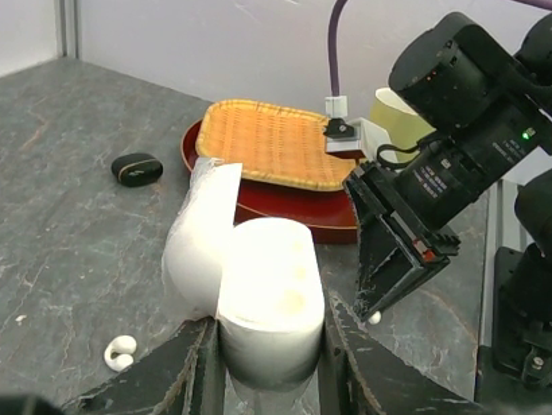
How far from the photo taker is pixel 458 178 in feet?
1.30

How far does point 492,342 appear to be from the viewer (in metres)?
0.47

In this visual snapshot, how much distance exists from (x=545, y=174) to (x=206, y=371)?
1.490 feet

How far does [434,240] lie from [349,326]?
303 mm

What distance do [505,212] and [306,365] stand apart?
0.65 m

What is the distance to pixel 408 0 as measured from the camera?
2.334 ft

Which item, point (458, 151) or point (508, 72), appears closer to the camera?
point (508, 72)

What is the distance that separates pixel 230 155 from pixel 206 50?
27.0cm

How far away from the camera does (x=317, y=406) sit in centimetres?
38.4

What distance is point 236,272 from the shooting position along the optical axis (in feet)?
0.40

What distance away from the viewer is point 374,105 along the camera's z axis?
634mm

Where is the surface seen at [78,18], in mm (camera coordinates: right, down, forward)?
(-330, -316, 900)

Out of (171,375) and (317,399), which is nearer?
(171,375)

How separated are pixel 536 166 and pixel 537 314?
1.140 feet

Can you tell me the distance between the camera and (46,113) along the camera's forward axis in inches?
27.60

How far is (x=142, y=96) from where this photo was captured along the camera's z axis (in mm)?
804

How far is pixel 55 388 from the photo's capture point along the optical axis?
0.36 m

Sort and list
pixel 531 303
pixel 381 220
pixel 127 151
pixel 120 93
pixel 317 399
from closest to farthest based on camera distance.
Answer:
pixel 317 399
pixel 381 220
pixel 531 303
pixel 127 151
pixel 120 93

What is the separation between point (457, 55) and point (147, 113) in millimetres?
505

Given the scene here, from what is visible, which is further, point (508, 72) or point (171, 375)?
point (508, 72)

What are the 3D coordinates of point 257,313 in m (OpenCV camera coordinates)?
(-0.004, 0.022, 0.111)

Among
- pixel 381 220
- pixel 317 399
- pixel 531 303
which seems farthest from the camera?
pixel 531 303

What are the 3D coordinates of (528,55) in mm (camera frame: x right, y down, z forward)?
(173, -104, 363)
